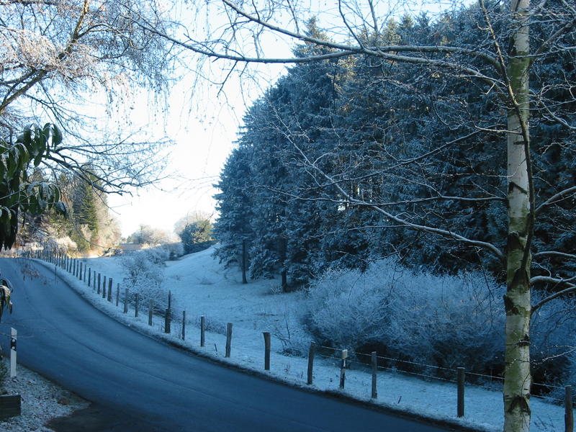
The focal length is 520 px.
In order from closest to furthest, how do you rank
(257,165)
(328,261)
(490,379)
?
(257,165), (490,379), (328,261)

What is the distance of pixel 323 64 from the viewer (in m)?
4.70

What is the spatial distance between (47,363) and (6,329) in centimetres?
409

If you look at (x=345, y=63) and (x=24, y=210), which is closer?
(x=345, y=63)

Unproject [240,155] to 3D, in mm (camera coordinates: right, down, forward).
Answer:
(-574, -731, 6301)

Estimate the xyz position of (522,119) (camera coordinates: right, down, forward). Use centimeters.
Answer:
(159, -65, 351)

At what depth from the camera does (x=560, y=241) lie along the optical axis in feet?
47.1

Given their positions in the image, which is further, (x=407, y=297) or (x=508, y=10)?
(x=407, y=297)

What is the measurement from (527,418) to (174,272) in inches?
2274

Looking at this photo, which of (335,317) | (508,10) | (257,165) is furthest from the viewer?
(335,317)

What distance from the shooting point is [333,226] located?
639 cm

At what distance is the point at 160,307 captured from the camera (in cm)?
2828

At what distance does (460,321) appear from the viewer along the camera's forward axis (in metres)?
14.5

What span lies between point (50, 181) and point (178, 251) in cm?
6977

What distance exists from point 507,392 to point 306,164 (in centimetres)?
258

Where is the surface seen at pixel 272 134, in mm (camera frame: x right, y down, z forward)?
(-153, -808, 5125)

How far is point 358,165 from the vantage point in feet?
16.2

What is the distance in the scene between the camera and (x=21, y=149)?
583cm

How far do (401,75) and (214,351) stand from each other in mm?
13575

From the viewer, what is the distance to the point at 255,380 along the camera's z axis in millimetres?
13438

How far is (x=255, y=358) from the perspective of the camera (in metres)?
16.6

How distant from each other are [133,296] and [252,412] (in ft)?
65.2

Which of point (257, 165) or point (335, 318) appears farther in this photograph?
point (335, 318)
